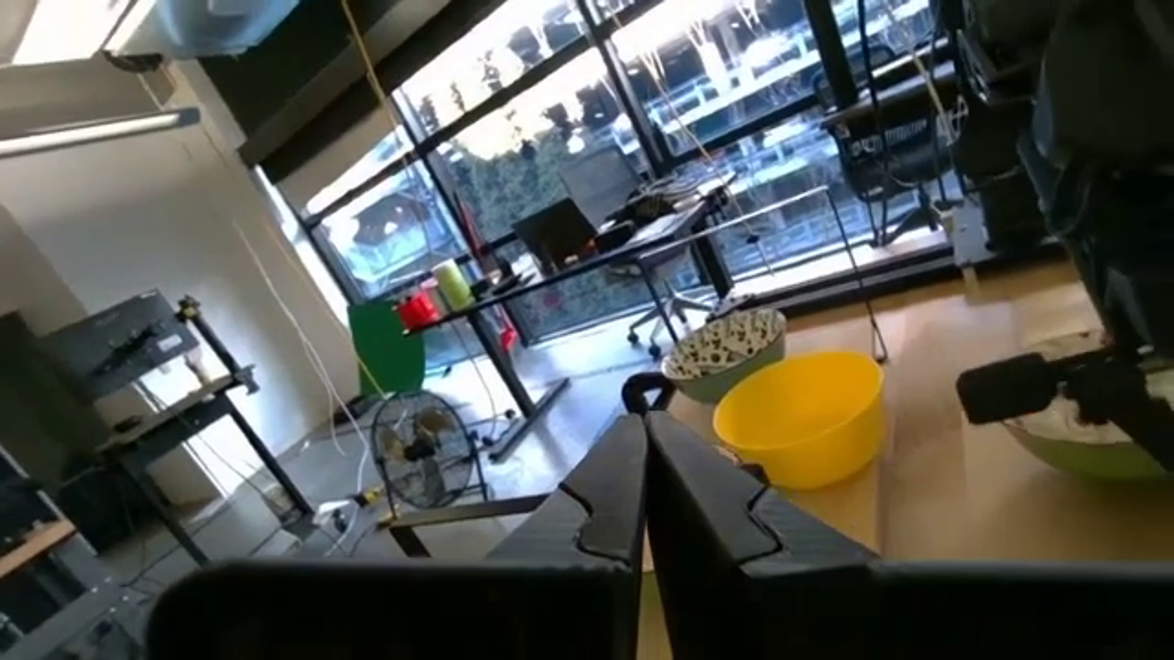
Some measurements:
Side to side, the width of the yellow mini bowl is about 11.6 cm.
